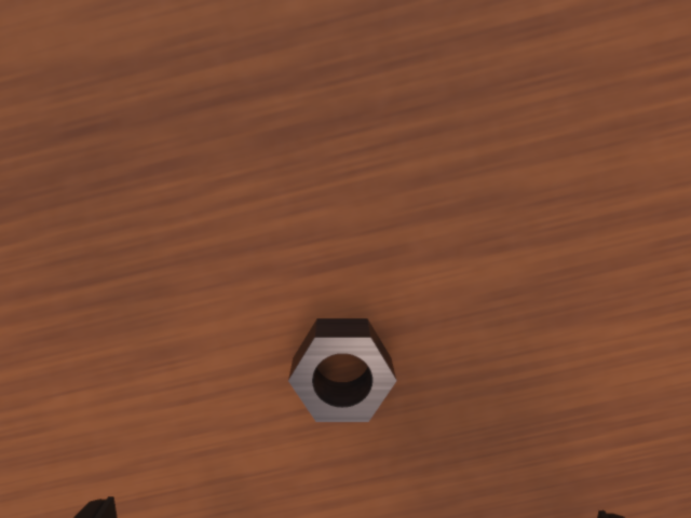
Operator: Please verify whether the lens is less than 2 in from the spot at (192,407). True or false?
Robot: false
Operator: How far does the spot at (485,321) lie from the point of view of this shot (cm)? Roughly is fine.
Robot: 14 cm
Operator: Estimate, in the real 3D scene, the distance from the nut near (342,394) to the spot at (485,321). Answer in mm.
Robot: 47 mm
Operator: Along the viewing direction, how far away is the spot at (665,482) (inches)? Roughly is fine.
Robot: 6 in
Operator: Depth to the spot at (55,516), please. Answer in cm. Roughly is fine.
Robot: 16 cm
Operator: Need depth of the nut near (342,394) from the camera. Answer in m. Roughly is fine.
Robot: 0.14 m
